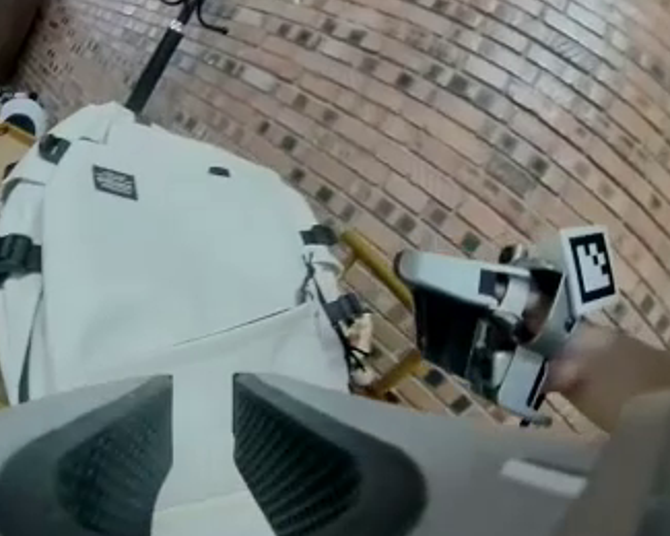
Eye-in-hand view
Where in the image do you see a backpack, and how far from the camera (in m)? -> [147, 266], 0.195 m
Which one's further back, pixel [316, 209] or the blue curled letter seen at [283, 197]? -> not in view
